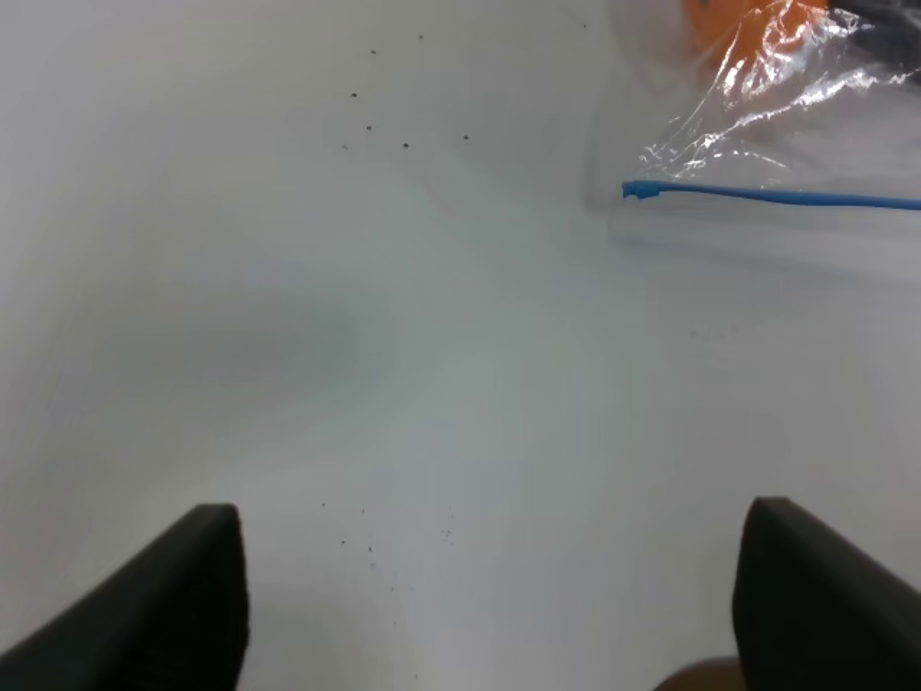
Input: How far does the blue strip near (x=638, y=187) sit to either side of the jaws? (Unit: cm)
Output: right 9cm
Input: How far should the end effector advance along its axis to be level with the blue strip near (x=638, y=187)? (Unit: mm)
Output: roughly 386mm
